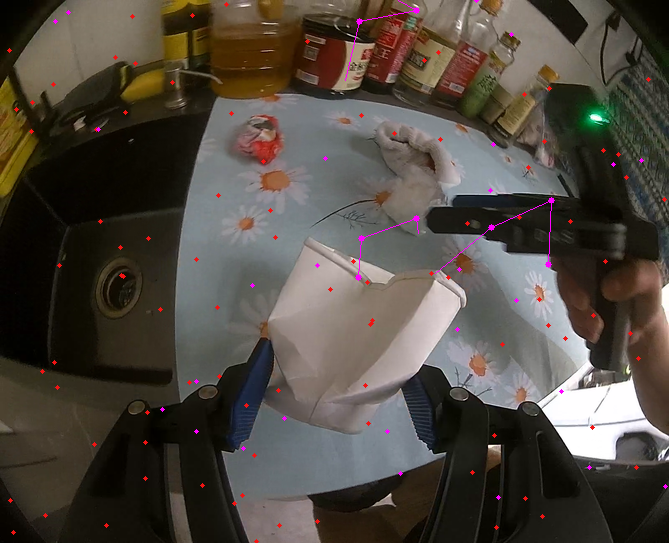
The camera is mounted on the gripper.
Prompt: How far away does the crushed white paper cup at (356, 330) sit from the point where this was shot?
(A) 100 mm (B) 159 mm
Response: (A) 100 mm

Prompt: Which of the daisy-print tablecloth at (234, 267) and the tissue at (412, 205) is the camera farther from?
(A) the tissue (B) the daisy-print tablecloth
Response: (A) the tissue

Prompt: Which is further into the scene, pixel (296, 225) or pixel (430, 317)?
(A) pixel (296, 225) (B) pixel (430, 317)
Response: (A) pixel (296, 225)

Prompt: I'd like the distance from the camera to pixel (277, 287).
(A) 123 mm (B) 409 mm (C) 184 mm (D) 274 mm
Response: (C) 184 mm

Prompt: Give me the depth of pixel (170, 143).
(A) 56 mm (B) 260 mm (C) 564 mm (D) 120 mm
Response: (B) 260 mm

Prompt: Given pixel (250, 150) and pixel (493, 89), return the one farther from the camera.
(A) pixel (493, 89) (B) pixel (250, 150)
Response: (A) pixel (493, 89)

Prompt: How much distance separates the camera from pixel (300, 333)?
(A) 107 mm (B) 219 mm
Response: (A) 107 mm

